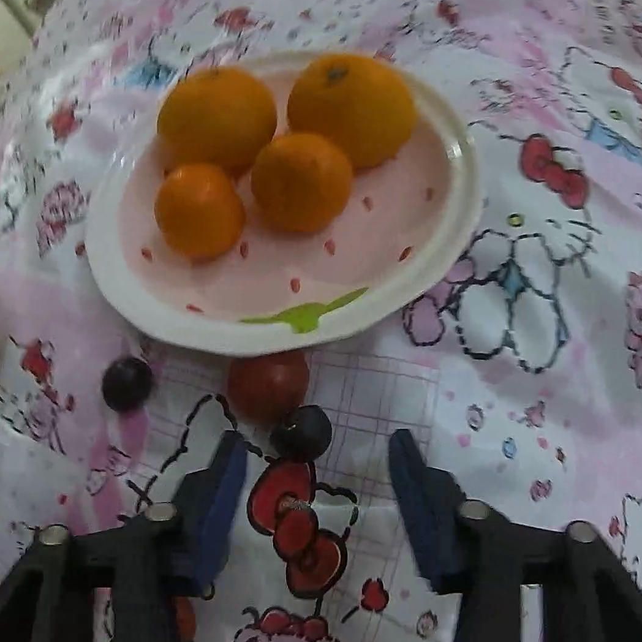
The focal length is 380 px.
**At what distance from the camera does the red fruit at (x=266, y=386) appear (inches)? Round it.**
It's about 5 inches away.

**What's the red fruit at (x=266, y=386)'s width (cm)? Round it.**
Just about 3 centimetres.

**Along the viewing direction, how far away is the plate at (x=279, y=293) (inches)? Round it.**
About 6 inches.

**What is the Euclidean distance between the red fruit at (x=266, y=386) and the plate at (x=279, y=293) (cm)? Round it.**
It comes to 5 centimetres.

